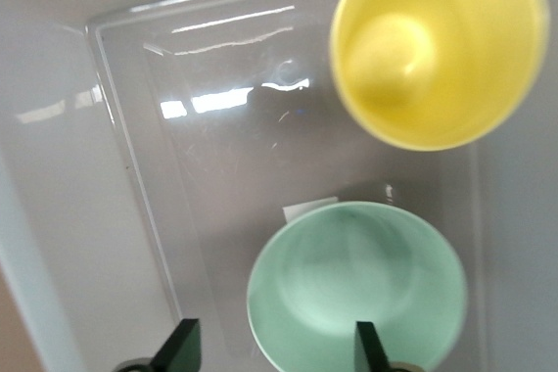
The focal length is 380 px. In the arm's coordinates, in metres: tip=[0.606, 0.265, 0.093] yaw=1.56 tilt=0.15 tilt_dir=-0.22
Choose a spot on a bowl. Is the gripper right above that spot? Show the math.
Bowl: pixel (357, 291)
Where the gripper would land: (290, 266)
Gap right in the picture ~ 0.045 m
Gap up in the picture ~ -0.020 m
Picture right, in the arm's axes = (cos(yaw), sin(yaw)) = (cos(1.56), sin(1.56)) = (0.011, 1.000)
Picture up, in the arm's axes = (-sin(yaw), cos(yaw)) = (-1.000, 0.011)
Move = gap right * picture right + gap up * picture up = 0.045 * (0.011, 1.000) + (-0.020) * (-1.000, 0.011) = (0.020, 0.045) m
Target = tip + move = (0.606, 0.265) + (0.020, 0.045) = (0.626, 0.310) m
Distance to move = sqrt(0.020**2 + 0.045**2) = 0.049 m
Lined up (within 0.02 m)? 0.049 >= 0.02, so no
